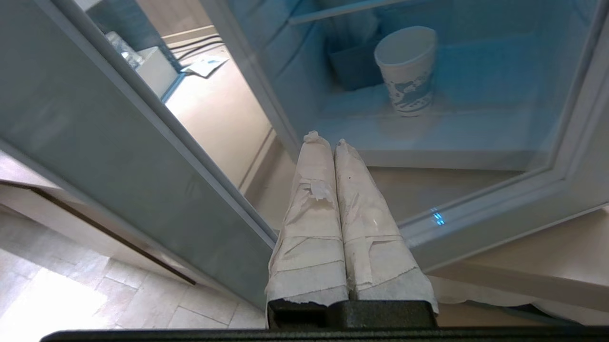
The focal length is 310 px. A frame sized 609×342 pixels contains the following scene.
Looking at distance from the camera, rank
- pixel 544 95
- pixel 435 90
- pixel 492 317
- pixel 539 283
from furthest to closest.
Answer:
pixel 492 317 → pixel 435 90 → pixel 544 95 → pixel 539 283

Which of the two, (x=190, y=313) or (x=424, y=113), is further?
(x=190, y=313)

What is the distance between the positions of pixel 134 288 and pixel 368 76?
181.1cm

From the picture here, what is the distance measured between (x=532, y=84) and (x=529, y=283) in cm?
24.1

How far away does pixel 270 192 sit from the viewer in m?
0.52

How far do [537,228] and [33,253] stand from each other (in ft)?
10.04

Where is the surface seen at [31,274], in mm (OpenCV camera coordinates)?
(-1942, 731, 2159)

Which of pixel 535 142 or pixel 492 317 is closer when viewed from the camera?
pixel 535 142

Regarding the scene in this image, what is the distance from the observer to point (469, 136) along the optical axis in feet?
1.23

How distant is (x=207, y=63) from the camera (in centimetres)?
97.4

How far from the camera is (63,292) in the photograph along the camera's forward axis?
192.3 centimetres

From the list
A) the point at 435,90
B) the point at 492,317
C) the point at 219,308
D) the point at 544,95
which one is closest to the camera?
the point at 544,95

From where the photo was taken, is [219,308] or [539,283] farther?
[219,308]

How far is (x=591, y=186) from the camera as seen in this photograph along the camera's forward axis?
0.28 meters

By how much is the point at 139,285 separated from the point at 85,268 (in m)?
0.56

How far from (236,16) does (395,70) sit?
0.638 feet

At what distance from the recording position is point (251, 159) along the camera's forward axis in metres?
0.55

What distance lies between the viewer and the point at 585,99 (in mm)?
223

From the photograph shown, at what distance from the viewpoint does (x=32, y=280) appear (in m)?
2.11

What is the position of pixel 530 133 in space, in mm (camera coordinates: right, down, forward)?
(253, -43, 344)

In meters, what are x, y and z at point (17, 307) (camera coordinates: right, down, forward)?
(-1.902, 0.895, 2.018)

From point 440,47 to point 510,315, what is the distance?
1.976ft

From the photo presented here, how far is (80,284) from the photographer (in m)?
1.90
